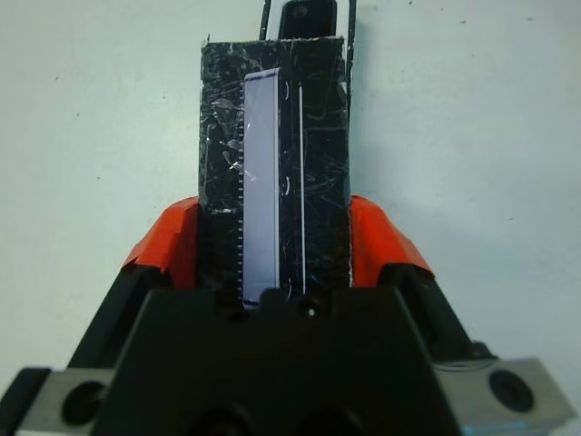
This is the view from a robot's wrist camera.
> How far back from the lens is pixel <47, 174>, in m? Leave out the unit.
0.17
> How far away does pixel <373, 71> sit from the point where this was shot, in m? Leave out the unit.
0.15
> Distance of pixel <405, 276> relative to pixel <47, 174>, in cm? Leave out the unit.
21
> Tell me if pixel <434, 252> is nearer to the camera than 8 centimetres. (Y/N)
N
